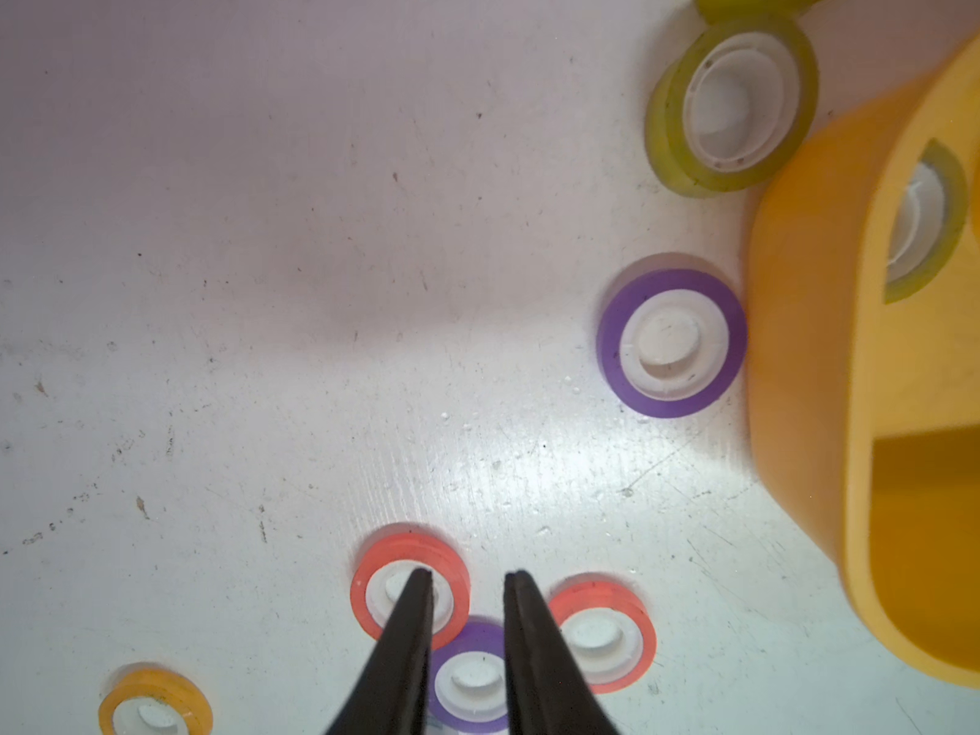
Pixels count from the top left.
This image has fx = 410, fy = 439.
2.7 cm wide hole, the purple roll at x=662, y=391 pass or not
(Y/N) N
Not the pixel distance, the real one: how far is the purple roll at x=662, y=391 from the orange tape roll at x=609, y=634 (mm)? about 113 mm
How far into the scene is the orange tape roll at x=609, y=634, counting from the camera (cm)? about 19.1 cm
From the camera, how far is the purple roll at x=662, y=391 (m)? about 0.159 m
